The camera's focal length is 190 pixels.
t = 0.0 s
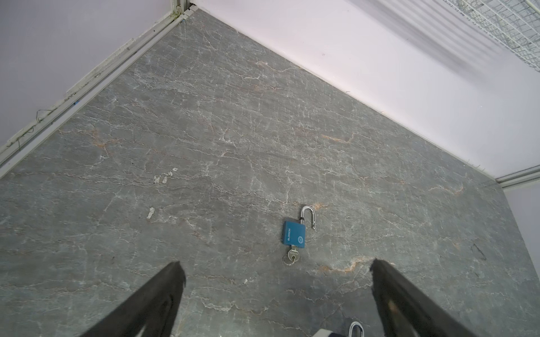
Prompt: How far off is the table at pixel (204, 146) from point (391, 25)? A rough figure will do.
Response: 50 cm

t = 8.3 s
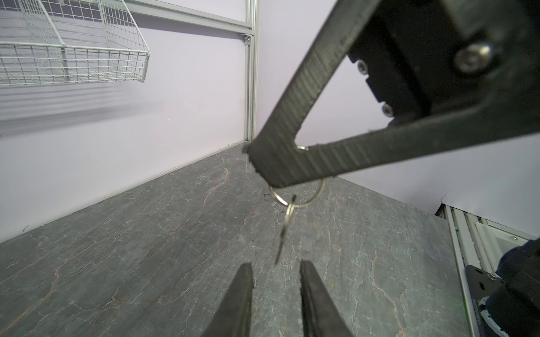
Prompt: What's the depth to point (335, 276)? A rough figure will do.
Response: 34 cm

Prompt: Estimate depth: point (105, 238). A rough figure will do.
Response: 36 cm

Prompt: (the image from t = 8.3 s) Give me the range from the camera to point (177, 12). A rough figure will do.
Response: 46 cm

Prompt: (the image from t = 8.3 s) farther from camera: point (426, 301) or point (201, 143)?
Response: Point (201, 143)

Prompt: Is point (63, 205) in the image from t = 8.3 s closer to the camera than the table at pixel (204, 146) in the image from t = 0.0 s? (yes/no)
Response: No

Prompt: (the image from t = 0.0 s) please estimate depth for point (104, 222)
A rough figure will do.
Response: 24 cm

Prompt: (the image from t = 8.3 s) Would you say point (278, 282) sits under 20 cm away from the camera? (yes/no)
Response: No

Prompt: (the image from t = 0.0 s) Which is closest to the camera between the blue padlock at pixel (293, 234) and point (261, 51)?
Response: The blue padlock at pixel (293, 234)

